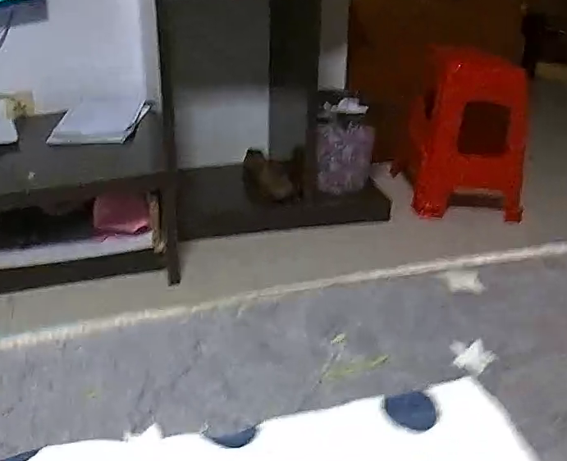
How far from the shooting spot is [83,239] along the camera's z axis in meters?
1.475

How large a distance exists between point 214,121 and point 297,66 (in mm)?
334

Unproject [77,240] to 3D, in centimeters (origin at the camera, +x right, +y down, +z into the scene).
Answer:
(-51.2, 1.6, 146.9)

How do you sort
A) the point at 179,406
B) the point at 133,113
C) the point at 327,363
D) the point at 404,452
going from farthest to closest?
the point at 133,113 → the point at 327,363 → the point at 179,406 → the point at 404,452

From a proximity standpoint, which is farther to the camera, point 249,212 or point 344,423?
point 249,212

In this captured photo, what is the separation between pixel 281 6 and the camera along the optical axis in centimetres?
171.1

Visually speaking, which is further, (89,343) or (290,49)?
(290,49)

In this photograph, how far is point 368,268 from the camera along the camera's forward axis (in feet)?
5.235

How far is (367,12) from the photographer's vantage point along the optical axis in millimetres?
1910

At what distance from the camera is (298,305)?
29.8 centimetres

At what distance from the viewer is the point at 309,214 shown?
68.23 inches

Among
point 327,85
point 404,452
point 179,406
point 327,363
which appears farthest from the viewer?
point 327,85

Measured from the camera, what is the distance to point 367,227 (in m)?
1.786

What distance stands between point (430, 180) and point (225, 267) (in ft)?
2.352

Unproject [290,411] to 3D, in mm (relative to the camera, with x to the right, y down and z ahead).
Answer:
(4, 71, 233)

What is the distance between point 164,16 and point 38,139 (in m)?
0.478

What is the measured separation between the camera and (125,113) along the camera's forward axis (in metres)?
1.654

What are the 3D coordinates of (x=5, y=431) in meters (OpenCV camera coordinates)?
(-0.109, 0.077, 0.212)

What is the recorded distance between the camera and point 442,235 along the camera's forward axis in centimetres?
179.2

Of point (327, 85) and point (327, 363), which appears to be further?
point (327, 85)

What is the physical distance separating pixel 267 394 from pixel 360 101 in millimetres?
1651

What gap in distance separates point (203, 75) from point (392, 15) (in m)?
0.671

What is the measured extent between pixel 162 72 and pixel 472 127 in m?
0.930
